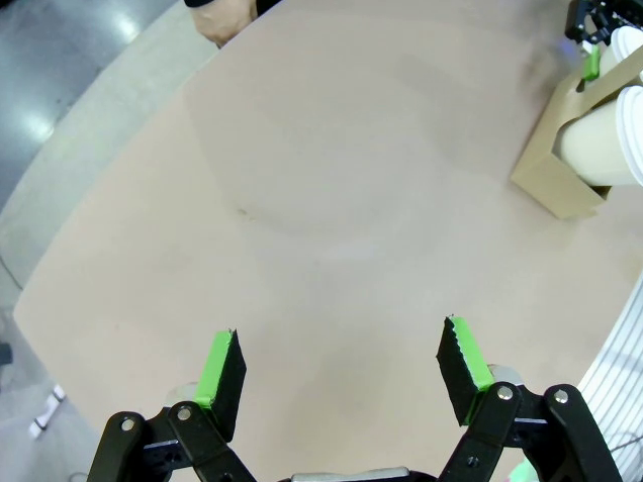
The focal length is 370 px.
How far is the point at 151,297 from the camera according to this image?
369 mm

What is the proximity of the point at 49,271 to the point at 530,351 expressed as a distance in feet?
1.927

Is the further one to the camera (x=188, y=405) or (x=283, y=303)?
(x=283, y=303)

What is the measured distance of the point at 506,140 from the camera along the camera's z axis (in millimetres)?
383

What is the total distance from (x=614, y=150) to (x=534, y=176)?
118mm

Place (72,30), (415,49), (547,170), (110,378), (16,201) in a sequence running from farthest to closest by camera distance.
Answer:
(72,30) > (16,201) > (415,49) > (110,378) > (547,170)

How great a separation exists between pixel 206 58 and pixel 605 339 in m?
1.684

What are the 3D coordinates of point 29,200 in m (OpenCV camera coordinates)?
(-1.416, -0.202, 1.372)

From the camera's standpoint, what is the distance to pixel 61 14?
5.068 ft

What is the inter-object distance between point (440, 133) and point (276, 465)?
1.333 ft

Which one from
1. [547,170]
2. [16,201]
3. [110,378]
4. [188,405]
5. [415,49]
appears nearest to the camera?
[188,405]

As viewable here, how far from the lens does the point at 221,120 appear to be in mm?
395

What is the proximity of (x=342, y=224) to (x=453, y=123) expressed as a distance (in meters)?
0.176

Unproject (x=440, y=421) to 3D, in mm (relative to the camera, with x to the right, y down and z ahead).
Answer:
(126, 192, 342)

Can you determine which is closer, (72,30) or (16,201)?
(16,201)

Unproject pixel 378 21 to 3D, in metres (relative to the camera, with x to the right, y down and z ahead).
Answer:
(0.073, -0.283, 0.410)

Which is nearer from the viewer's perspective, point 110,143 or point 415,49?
point 415,49

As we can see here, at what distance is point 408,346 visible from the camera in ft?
1.165

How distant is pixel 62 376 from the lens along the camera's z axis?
358mm

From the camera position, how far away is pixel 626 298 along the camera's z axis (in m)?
0.353

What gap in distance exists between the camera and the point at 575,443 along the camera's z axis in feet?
0.222

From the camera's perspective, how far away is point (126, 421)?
0.085m

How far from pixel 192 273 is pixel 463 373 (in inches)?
12.61
